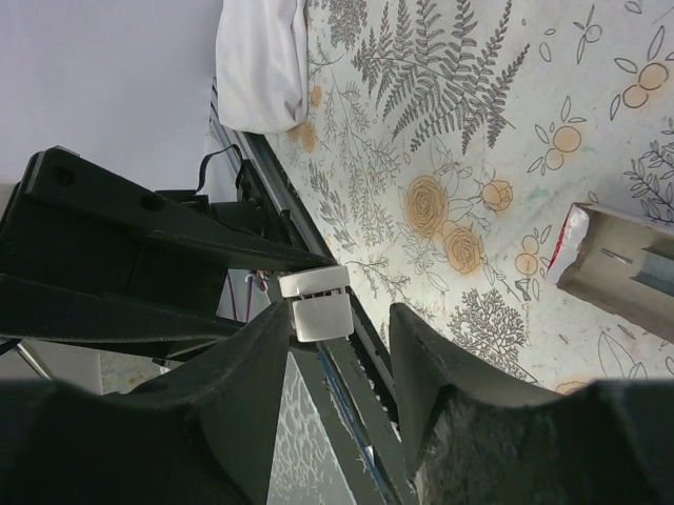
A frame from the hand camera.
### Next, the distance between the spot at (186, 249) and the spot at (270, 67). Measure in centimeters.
31.1

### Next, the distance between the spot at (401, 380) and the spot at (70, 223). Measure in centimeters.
14.5

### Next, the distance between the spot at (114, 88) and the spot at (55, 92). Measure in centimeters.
7.7

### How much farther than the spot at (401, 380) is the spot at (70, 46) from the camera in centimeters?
44.9

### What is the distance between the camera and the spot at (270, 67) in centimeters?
42.2

